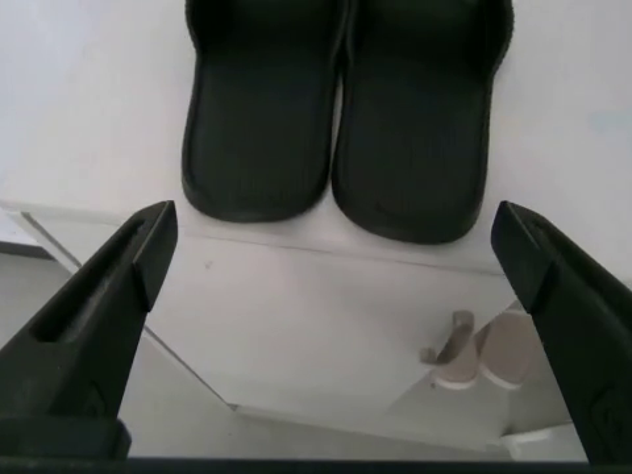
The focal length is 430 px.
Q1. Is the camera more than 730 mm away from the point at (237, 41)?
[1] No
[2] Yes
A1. [1]

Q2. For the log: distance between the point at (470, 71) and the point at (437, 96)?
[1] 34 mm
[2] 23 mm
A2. [1]

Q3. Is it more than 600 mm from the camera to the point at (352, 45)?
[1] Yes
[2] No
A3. [2]

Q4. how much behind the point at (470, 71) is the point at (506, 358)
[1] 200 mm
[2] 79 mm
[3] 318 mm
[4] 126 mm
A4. [3]

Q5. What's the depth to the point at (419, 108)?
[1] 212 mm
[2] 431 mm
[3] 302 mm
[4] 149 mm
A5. [3]

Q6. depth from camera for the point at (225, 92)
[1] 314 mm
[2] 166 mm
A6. [1]

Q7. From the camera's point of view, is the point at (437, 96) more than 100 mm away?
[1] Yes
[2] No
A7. [1]

